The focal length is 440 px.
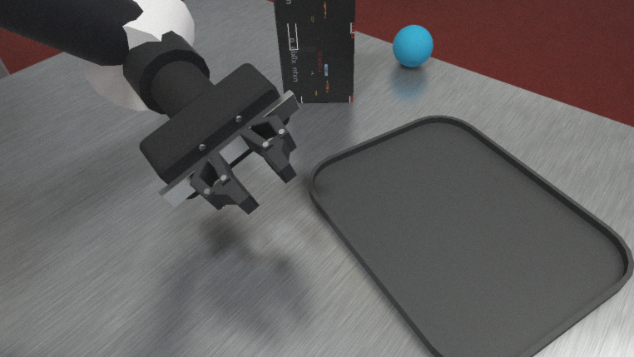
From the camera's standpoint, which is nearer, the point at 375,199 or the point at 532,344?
the point at 532,344

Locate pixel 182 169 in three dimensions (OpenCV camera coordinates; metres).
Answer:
(-0.099, -0.007, 0.332)

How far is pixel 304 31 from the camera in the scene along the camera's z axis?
517mm

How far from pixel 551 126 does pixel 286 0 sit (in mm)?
351

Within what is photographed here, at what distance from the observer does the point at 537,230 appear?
16.53 inches

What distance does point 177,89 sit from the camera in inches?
14.12

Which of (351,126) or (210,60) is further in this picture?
(210,60)

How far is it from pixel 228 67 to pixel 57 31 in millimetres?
333

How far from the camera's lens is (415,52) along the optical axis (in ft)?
1.99

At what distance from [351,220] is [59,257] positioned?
27.9 cm

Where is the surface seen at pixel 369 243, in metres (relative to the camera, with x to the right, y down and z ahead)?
(0.050, 0.062, 0.418)

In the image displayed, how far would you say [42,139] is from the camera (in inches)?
21.83

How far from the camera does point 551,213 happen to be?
17.08 inches

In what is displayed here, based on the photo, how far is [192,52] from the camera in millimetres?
388

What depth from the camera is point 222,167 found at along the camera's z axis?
324 mm

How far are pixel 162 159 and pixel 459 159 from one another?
1.057 ft

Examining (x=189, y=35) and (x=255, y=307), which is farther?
(x=189, y=35)
